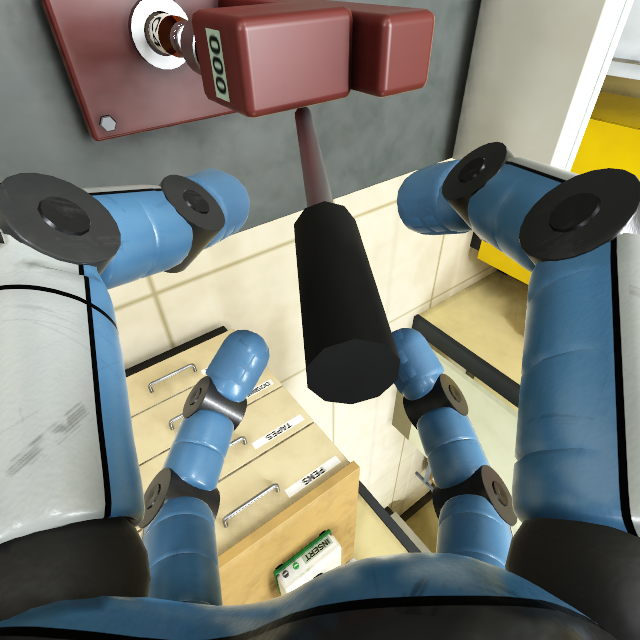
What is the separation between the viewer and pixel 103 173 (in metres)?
0.410

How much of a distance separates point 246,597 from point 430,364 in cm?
133.1

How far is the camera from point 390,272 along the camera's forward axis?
234.8cm

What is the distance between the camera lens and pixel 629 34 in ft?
4.816

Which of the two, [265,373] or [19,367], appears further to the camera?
[265,373]

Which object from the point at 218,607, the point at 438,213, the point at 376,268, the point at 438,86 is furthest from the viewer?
the point at 376,268

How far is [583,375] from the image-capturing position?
0.050 m

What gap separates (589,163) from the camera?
191.1 centimetres

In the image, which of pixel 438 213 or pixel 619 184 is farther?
pixel 438 213

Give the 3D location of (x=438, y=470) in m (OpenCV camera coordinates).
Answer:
(0.037, 0.047, 0.131)

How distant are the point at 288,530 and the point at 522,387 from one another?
1.210 meters

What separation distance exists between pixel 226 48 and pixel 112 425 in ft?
0.808

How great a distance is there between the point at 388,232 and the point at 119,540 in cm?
219.1

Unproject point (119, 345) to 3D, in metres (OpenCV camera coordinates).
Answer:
(-0.029, 0.004, 0.061)

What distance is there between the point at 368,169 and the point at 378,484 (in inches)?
155.40

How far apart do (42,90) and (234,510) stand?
101.3 centimetres

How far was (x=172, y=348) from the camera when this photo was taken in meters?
1.714

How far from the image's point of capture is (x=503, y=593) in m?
0.029

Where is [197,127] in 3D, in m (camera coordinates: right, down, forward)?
(-0.128, -0.201, 0.440)

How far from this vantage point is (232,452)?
1.271 meters

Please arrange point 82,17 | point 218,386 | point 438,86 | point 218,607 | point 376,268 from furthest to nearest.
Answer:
point 376,268
point 438,86
point 82,17
point 218,386
point 218,607

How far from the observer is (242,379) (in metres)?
0.146

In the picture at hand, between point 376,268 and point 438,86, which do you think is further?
point 376,268
